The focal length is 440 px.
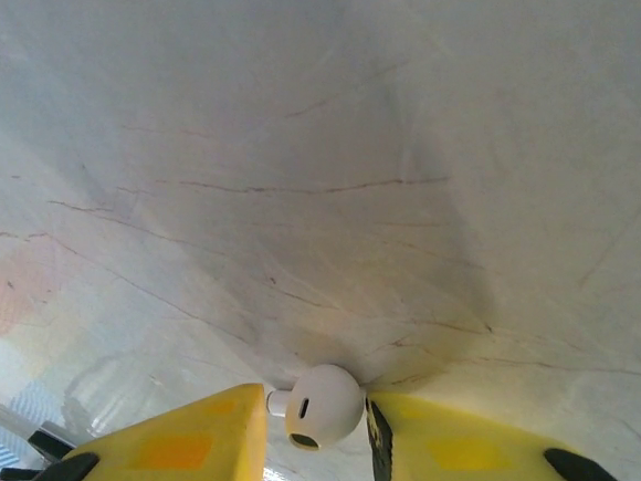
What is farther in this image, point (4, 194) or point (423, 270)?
point (4, 194)

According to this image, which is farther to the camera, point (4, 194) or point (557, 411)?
point (4, 194)

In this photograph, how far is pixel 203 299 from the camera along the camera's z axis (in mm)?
96

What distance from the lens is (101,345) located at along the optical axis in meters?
0.15

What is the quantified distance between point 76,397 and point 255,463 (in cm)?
17.2

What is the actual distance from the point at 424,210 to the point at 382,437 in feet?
0.14

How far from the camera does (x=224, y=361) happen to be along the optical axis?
11.1 centimetres

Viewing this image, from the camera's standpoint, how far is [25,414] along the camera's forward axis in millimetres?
319

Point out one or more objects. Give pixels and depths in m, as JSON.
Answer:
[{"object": "pale desk", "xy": [350, 143], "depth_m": 0.055}]

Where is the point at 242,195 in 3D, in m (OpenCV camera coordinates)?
(-0.013, -0.007, 0.070)

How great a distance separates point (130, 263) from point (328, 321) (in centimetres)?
5.0

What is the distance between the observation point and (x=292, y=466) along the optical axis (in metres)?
0.14

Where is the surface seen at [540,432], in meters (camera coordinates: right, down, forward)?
(0.038, 0.033, 0.075)

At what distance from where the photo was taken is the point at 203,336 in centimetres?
10.7

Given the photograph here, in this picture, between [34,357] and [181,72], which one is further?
[34,357]

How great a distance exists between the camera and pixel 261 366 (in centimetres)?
10.4

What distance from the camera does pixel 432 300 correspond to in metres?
0.07

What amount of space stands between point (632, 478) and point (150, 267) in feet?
0.33
